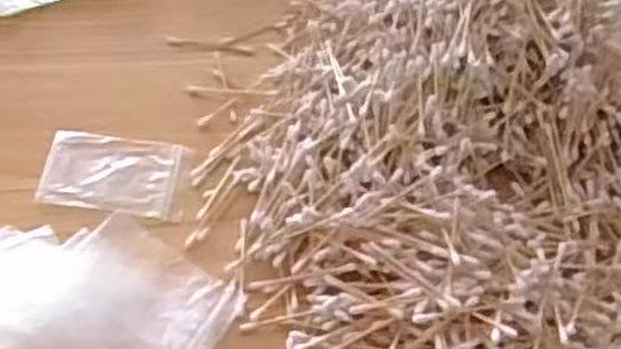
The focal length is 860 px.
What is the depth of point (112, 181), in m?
0.580
